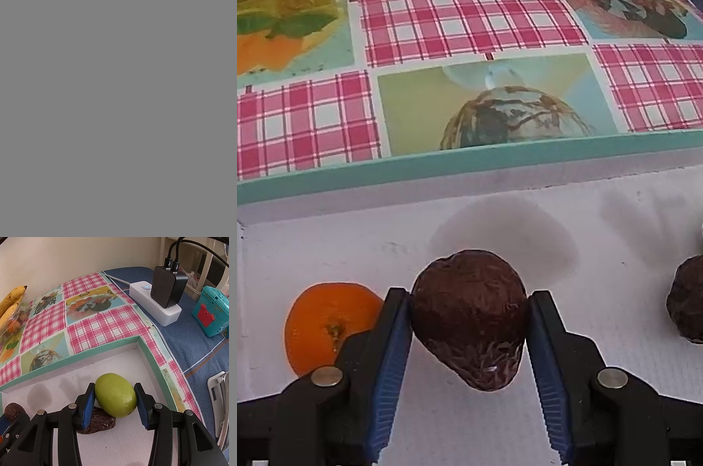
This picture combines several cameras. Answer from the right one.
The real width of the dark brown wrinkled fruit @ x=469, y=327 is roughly 3.6 cm.
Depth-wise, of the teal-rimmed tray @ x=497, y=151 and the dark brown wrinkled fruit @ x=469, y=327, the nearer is the dark brown wrinkled fruit.
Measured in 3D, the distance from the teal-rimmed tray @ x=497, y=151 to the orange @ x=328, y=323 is 8.3 cm.
